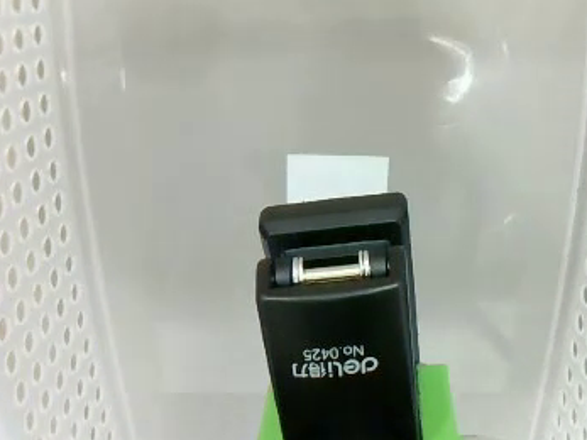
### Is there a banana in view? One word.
No

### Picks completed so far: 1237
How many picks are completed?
1237 picks

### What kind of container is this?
A pale plastic basket

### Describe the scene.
A black stapler with white printing on it lies in a pale plastic basket with perforated sides. A small white piece that looks like paper is just beyond it, and bright green parts show near the bottom edge of the view.

### nearer the camera? the black stapler at (x=340, y=400) or the small white label at (x=337, y=175)
Closer: the black stapler

